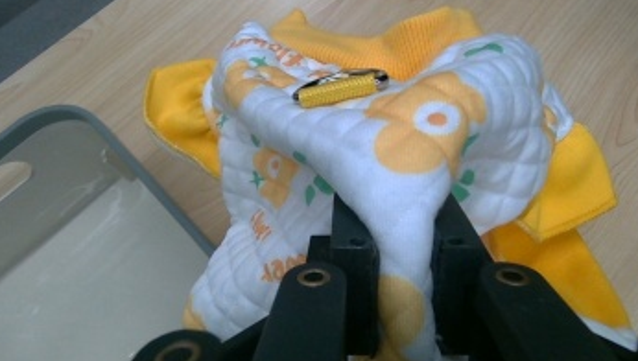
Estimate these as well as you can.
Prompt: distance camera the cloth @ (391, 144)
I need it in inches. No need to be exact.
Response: Somewhere near 3 in.

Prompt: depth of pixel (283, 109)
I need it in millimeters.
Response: 110 mm.

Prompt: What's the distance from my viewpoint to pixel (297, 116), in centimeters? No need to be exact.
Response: Depth: 10 cm.

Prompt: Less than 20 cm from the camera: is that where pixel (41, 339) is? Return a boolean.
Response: false

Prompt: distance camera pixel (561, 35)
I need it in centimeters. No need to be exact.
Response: Looks like 34 cm.

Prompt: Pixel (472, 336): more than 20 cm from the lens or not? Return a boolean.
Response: false

